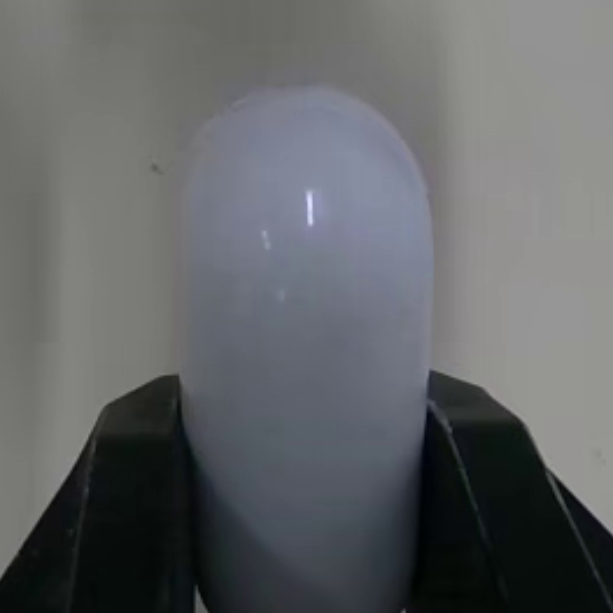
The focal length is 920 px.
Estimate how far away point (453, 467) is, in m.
0.072
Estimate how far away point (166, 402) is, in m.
0.082
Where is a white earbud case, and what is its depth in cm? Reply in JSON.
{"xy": [301, 329], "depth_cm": 7.0}
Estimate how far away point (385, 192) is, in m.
0.073
